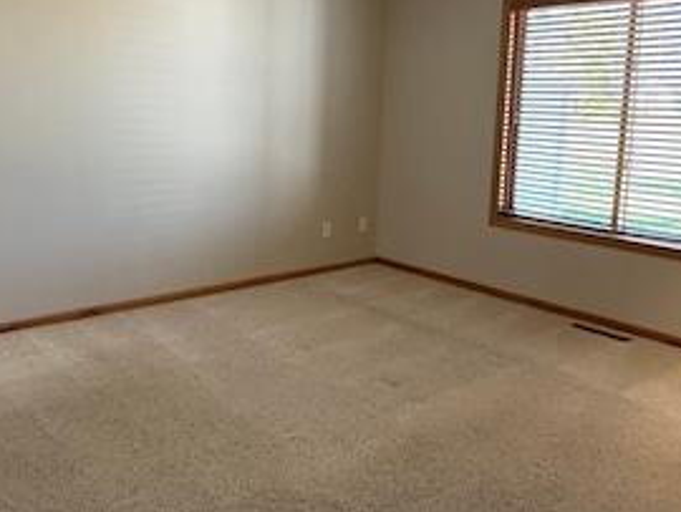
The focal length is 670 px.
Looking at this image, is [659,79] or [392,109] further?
[392,109]

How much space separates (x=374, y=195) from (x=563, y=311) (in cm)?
166

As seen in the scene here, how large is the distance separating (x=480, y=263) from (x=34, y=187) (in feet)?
9.61

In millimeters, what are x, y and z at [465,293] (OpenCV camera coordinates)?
(804, 217, 4715)

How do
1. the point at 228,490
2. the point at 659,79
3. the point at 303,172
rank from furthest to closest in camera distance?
1. the point at 303,172
2. the point at 659,79
3. the point at 228,490

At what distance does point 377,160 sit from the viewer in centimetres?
527

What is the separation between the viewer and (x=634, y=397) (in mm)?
3270

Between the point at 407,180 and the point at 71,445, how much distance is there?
3270 millimetres

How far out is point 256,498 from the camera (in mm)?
2280

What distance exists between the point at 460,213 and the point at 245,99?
1690 mm

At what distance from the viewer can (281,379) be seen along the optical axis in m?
3.18

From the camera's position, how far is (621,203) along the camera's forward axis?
13.4 ft

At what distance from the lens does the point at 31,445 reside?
245 cm

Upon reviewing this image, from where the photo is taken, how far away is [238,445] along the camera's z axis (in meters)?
2.59

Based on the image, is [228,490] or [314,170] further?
[314,170]

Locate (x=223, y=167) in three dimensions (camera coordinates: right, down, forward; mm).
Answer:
(-781, -594, 4261)

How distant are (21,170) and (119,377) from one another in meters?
1.23

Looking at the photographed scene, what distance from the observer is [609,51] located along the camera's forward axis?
12.9ft

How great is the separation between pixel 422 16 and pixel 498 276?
1901 millimetres

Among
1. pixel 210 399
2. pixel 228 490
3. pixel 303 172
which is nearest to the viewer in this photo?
pixel 228 490

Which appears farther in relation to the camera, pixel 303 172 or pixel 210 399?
pixel 303 172

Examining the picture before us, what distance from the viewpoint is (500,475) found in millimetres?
2544

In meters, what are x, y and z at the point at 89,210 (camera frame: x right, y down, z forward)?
(-1.44, -0.27, 3.66)
